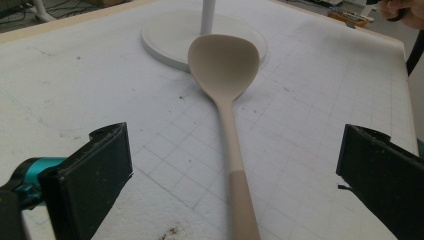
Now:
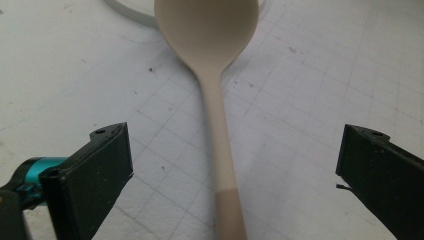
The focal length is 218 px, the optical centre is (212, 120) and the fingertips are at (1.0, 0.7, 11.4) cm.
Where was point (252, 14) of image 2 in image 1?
[254, 62]
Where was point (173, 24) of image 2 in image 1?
[199, 67]
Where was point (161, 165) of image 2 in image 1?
[188, 159]
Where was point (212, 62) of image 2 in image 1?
[226, 92]
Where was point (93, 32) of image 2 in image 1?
[140, 72]
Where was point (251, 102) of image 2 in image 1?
[255, 122]
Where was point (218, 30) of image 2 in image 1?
[231, 72]
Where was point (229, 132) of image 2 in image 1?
[238, 141]
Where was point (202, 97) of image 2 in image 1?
[218, 116]
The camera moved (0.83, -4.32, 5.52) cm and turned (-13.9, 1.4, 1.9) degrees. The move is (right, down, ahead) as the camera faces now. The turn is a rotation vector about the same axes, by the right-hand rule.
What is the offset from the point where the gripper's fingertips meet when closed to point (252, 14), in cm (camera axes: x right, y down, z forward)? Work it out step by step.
Same point in image 1: (254, 62)
Lens distortion: small
Corrected for the turn = (254, 62) rotated by (13.9, -1.4, -1.9) degrees = (249, -1)
Parallax in y = -1 - 14 = -15 px
Pixels from centre = -1 - 120 = -121 px
Depth = (focal length * move down - pixels from centre * move ahead) / parallax = (218 * (-4.32) - (-121) * 5.52) / (-15) = (-941.76 - (-667.92)) / (-15) = -273.84 / (-15) = 18.3 cm
Right of the camera = (x - centre x) * depth / focal length = (252 - 212) * 18.3 / 218 = 3.4 cm
Down from the camera = (y - centre y) * depth / focal length = (14 - 120) * 18.3 / 218 = -8.9 cm
Offset = (right, down, depth) - fingertips = (3.4, -8.9, 18.3) - (1.0, 0.7, 11.4) = (2.4, -9.6, 6.9) cm
Between the fingers? no
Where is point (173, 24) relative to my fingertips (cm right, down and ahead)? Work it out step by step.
Same point in image 1: (199, 67)
Lens distortion: small
Corrected for the turn = (199, 67) rotated by (13.9, -1.4, -1.9) degrees = (189, 7)
Parallax in y = 7 - 24 = -17 px
Pixels from centre = 7 - 120 = -113 px
Depth = (focal length * move down - pixels from centre * move ahead) / parallax = (218 * (-4.32) - (-113) * 5.52) / (-17) = (-941.76 - (-623.76)) / (-17) = -318 / (-17) = 18.7 cm
Right of the camera = (x - centre x) * depth / focal length = (173 - 212) * 18.7 / 218 = -3.3 cm
Down from the camera = (y - centre y) * depth / focal length = (24 - 120) * 18.7 / 218 = -8.2 cm
Offset = (right, down, depth) - fingertips = (-3.3, -8.2, 18.7) - (1.0, 0.7, 11.4) = (-4.3, -8.9, 7.3) cm
Between the fingers? no
